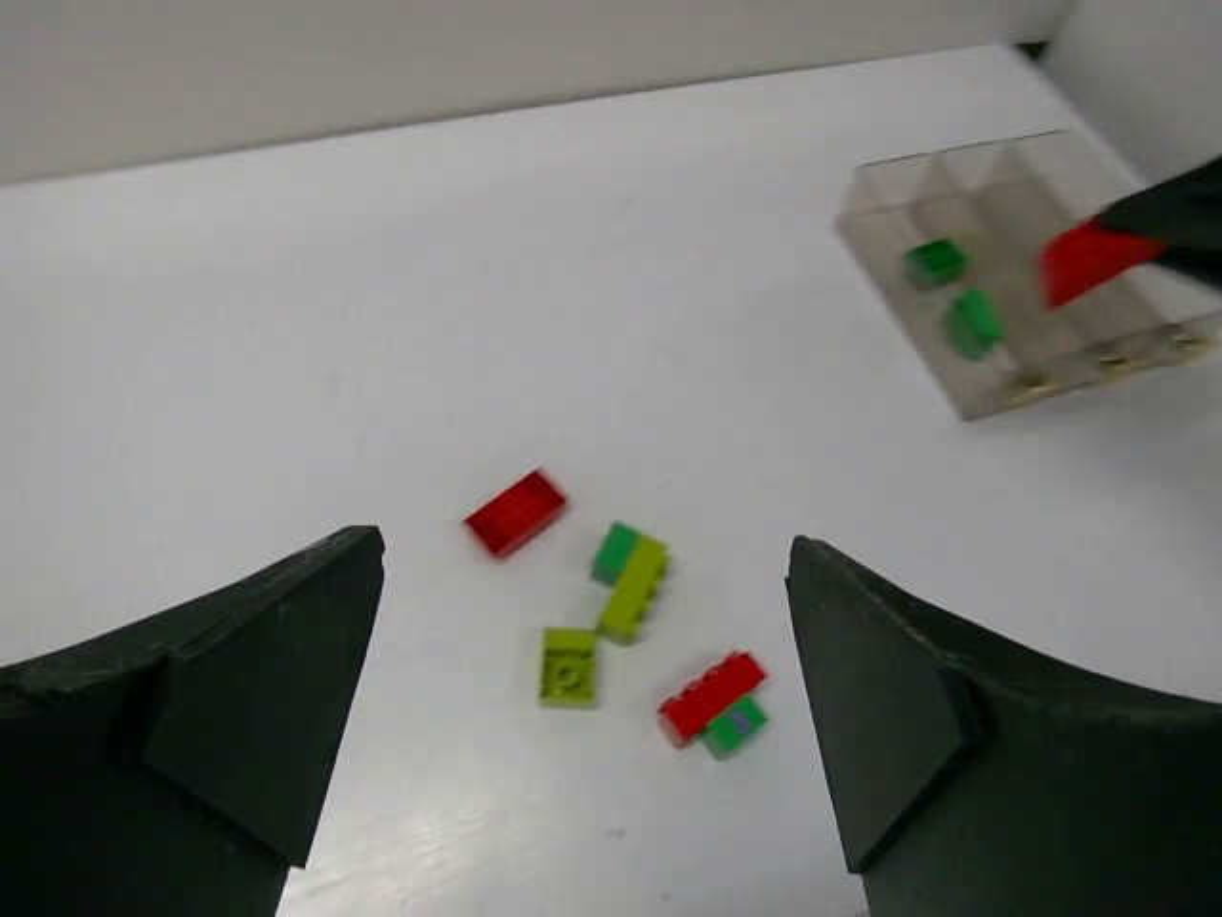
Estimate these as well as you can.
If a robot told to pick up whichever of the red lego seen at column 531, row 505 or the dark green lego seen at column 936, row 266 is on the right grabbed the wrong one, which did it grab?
the red lego
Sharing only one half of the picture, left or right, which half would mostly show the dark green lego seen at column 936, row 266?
right
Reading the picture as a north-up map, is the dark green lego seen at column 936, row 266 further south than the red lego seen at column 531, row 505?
no
